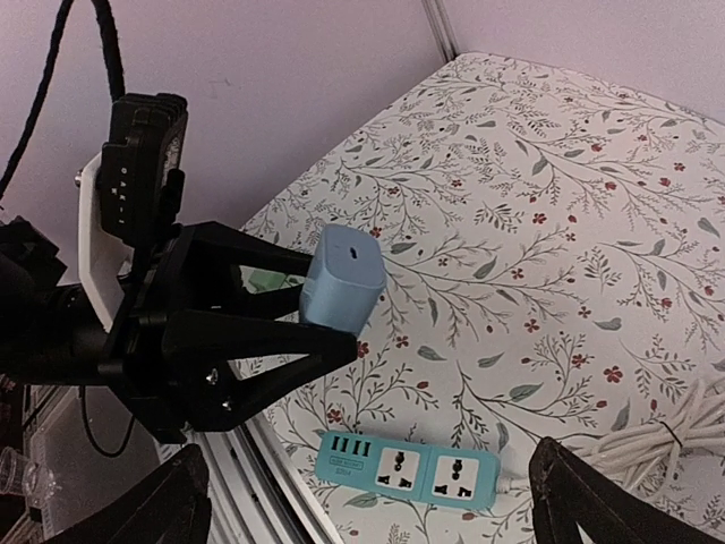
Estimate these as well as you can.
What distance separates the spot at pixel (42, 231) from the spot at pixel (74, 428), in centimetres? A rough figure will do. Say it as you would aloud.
Thirty-three centimetres.
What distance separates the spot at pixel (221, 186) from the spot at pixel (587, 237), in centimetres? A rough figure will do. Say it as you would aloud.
Fifty-six centimetres.
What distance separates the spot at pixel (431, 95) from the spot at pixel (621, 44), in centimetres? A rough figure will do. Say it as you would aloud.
Thirty-five centimetres.
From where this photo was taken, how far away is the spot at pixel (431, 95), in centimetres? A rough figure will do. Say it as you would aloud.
Sixty-five centimetres.
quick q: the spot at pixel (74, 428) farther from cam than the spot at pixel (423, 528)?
Yes.
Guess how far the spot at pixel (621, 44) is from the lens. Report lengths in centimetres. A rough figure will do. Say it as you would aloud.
Forty-two centimetres.
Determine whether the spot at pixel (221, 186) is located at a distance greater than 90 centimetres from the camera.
No.
